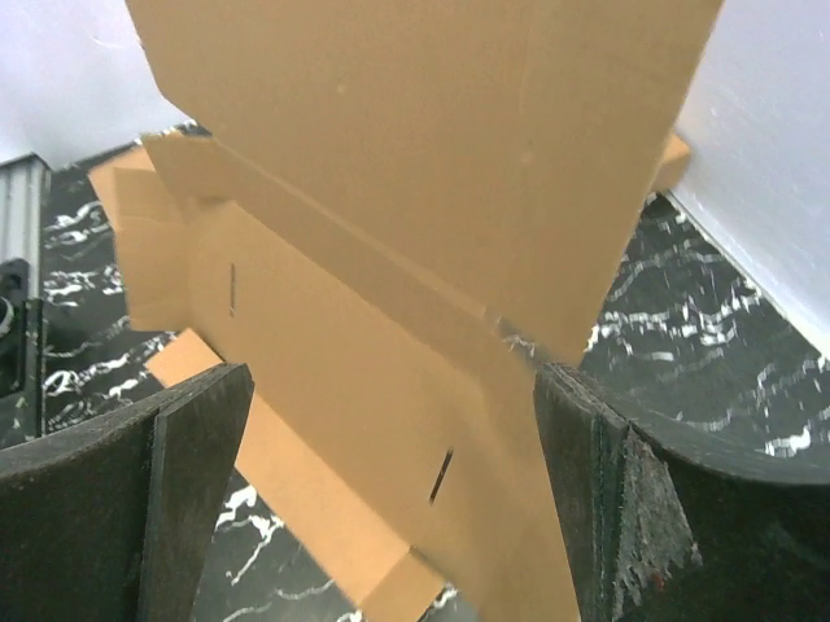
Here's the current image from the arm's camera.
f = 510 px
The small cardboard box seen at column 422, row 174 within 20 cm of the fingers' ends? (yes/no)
Yes
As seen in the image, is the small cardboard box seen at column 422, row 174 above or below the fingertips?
Above
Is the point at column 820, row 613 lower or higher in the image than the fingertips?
Lower
